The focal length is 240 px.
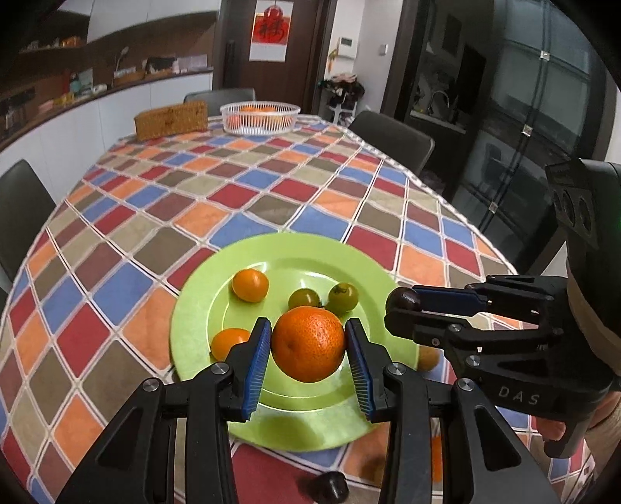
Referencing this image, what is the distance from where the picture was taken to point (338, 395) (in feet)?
0.54

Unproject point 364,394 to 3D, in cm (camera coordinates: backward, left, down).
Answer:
(-7.2, -1.9, 4.5)

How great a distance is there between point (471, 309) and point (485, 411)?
9.9 cm

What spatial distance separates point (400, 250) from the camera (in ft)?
1.04

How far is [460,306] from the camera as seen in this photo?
135 millimetres

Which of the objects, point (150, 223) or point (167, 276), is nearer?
point (167, 276)

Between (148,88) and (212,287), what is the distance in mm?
1807

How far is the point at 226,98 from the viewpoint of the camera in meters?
0.89

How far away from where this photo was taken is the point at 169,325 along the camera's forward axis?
192mm

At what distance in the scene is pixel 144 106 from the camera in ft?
3.67

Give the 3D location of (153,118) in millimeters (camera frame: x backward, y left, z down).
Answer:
(-538, 495, -464)

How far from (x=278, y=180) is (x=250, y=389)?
395mm

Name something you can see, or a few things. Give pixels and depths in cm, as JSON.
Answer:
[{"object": "checkered tablecloth", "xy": [233, 217], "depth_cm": 31.9}, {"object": "woven box", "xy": [171, 120], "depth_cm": 57.5}, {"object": "green plate", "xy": [194, 322], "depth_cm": 18.3}]

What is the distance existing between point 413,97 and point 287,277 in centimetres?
197.6

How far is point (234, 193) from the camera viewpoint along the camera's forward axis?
367 mm

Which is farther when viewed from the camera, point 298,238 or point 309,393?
point 298,238

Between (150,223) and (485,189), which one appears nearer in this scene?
(150,223)

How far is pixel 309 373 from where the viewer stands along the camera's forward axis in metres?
0.10
